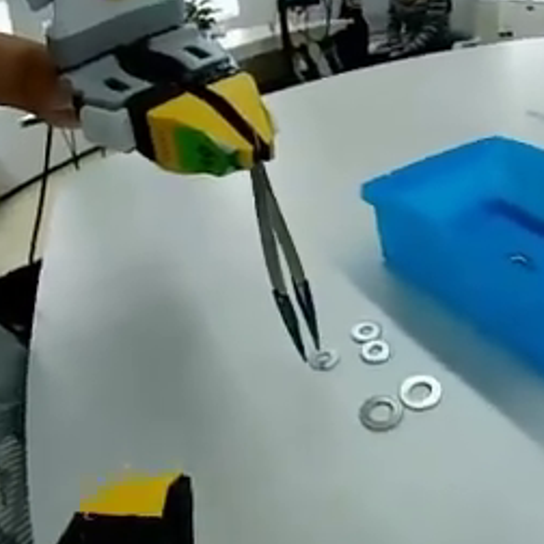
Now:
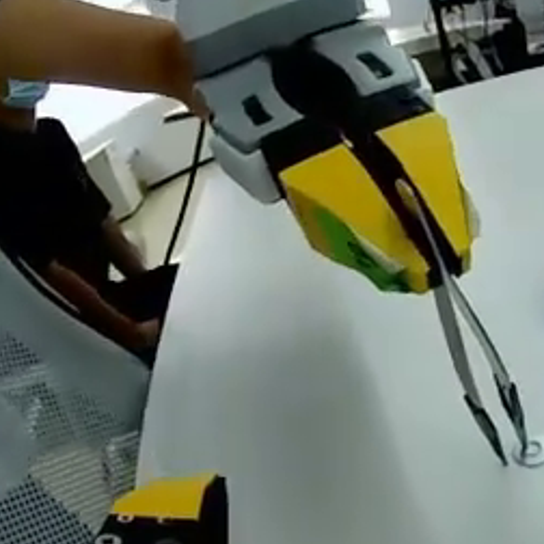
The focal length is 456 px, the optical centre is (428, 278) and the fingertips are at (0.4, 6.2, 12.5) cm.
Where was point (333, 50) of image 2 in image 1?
[164, 46]
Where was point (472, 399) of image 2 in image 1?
[279, 291]
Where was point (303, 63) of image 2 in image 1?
[142, 56]
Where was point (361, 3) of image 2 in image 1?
[186, 11]
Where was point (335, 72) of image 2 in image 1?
[167, 59]
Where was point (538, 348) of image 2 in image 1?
[331, 286]
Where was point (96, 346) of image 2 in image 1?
out of view
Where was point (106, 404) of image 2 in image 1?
out of view
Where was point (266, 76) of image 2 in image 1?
[116, 66]
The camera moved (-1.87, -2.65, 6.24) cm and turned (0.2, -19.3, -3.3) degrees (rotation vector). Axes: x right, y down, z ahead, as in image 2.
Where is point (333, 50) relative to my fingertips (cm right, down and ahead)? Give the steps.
Same point in image 1: (164, 46)
Lens distortion: too large to triangulate
Estimated depth ~ 15.8 cm
Right of the camera ~ -3.7 cm
Down from the camera ~ -8.8 cm
From the fingertips = (right, down, depth) - fingertips = (-3.7, -8.8, 15.8) - (0.4, 6.2, 12.5) = (-4.1, -15.0, 3.3) cm
Between the fingers? no
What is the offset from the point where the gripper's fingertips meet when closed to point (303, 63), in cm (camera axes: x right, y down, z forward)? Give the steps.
Same point in image 1: (142, 56)
Lens distortion: too large to triangulate
Estimated depth ~ 16.3 cm
Right of the camera ~ -5.0 cm
Down from the camera ~ -8.6 cm
From the fingertips = (right, down, depth) - fingertips = (-5.0, -8.6, 16.3) - (0.4, 6.2, 12.5) = (-5.4, -14.8, 3.8) cm
Between the fingers? no
